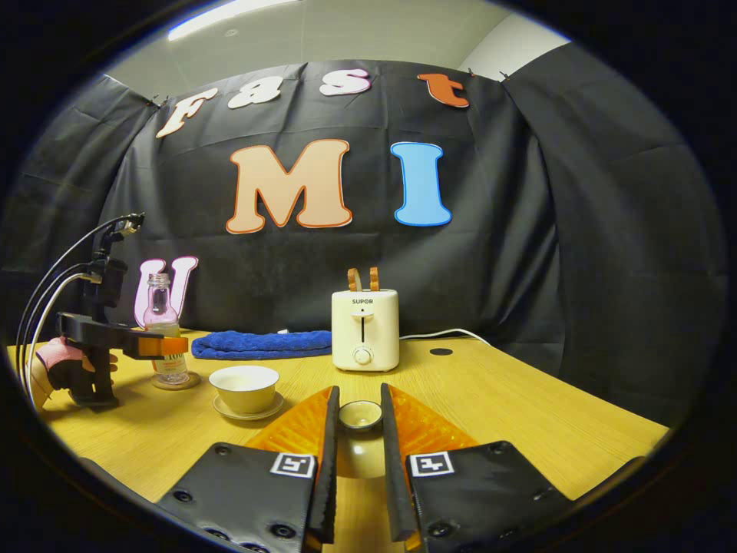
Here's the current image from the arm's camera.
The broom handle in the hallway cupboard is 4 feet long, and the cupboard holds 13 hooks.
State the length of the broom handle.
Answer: 4 feet
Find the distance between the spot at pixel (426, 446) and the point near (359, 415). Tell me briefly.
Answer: Best guess: 0.058 meters.
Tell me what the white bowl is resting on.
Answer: The white bowl is resting on a saucer.
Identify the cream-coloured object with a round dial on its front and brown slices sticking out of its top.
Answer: It is a toaster.
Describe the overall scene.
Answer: A gripper with orange fingers points across a wooden table towards a small cup, a bowl and several other household items. Black cloth hangs behind the table with large colourful letters attached to it. At the left, a gloved hand is near another black gripper device.
